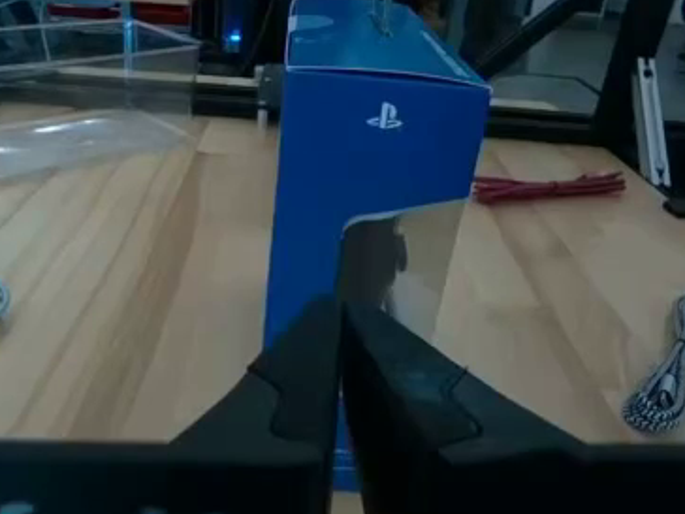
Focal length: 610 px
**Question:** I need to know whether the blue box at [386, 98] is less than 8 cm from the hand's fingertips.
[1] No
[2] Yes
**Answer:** [1] No

